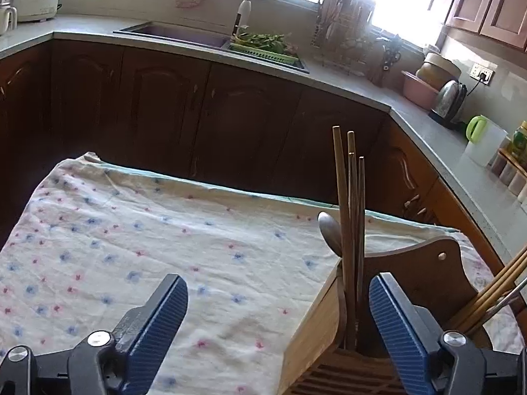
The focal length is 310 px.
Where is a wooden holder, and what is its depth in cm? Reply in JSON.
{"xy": [316, 349], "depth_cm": 19.7}
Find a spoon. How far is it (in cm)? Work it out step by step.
Location: (331, 231)
Opposite edges: (326, 213), (336, 254)
Apparent size = √((336 − 326)² + (254 − 213)²) = 42 px
True size ≈ 2.9 cm
Distance = focal length × true size ÷ apparent size = 310 × 2.9 ÷ 42 = 21.4 cm
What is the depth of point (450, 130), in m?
1.237
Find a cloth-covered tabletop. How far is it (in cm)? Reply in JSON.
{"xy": [130, 249], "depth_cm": 33.2}
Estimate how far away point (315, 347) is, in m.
0.202
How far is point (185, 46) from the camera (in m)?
0.990
